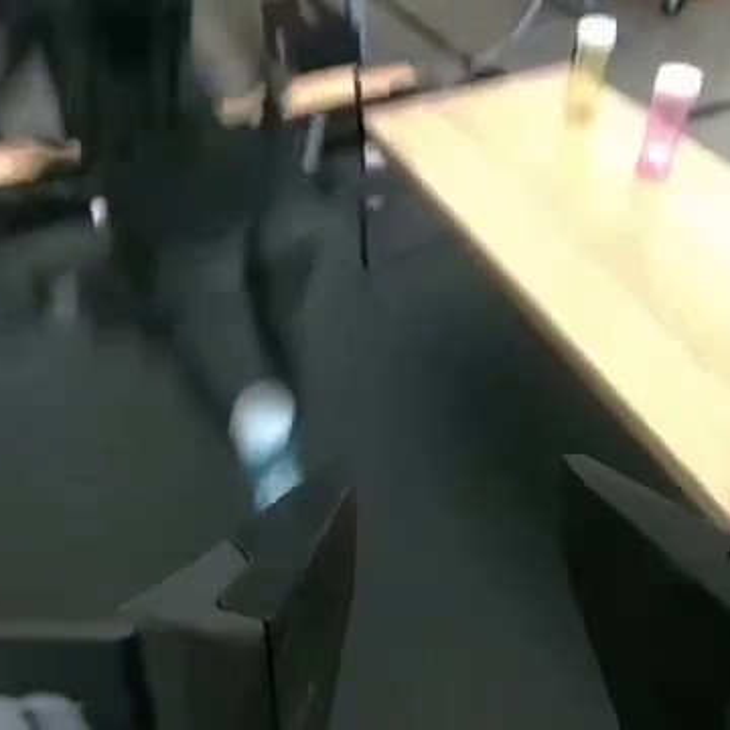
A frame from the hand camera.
Tapping the yellow white-capped bottle at pixel (595, 37) on its left edge sends it which way, toward the centre or away from the centre of the image? Answer: away from the centre
If a crop mistakenly cut the pink bottle at pixel (676, 94) out of the photo, which half was removed, left or right? Answer: right
If the gripper moves left in the camera's view, relative to the yellow white-capped bottle at pixel (595, 37) is it heading toward it or away from it? Answer: away from it
